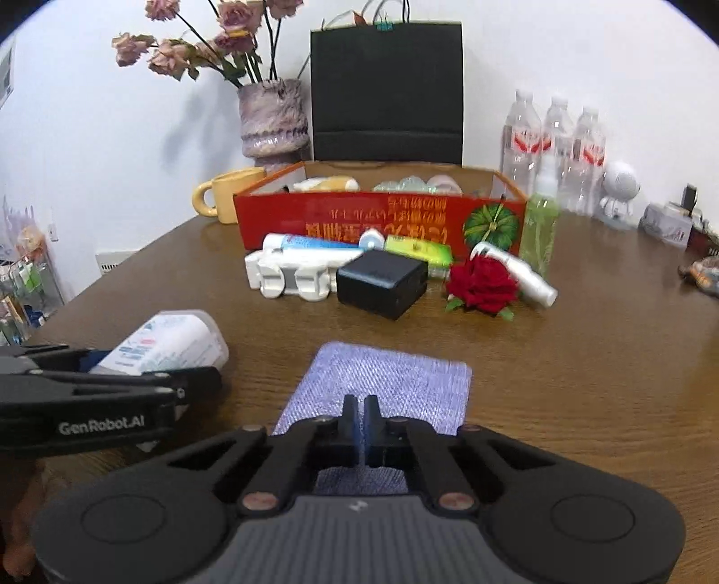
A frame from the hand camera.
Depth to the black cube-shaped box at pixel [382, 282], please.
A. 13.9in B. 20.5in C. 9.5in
C.
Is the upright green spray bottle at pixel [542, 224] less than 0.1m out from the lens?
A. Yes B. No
B.
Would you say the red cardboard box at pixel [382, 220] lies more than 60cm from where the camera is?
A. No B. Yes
A.
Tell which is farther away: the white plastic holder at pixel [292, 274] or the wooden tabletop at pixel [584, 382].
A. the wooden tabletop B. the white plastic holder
B.
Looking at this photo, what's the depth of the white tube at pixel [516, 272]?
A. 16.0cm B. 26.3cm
B.
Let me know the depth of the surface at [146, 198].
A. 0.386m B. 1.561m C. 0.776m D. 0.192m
C.
